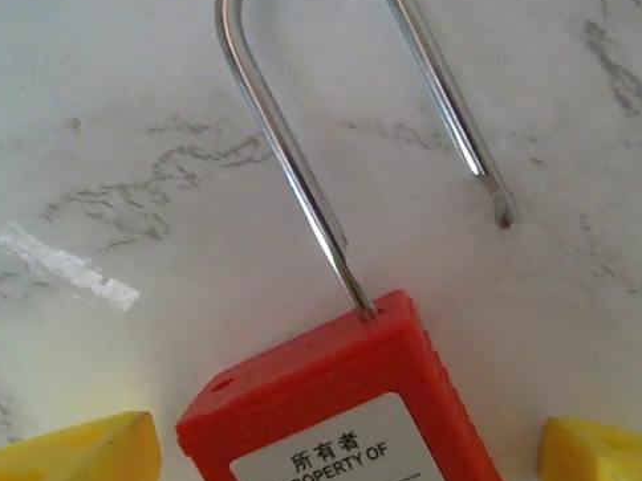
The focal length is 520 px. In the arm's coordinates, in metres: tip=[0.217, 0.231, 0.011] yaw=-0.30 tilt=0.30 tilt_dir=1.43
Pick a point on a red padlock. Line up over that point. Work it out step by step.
Red padlock: at (320, 407)
Where the gripper would land: (349, 440)
Offset right in the image ≈ -0.003 m
Offset up in the image ≈ 0.015 m
Image right, in the arm's axes = (cos(yaw), sin(yaw)) = (cos(-0.30), sin(-0.30)) = (0.955, -0.296)
Image up, in the arm's axes = (-sin(yaw), cos(yaw)) = (0.296, 0.955)
Move = offset right × image right + offset up × image up = -0.003 × (0.955, -0.296) + 0.015 × (0.296, 0.955) = (0.002, 0.015) m
Target = tip + move = (0.217, 0.231) + (0.002, 0.015) = (0.219, 0.246) m
Length of the move = √(0.002² + 0.015²) = 0.015 m
Lined up before moving (within 0.02 m)? 0.015 < 0.02, so yes
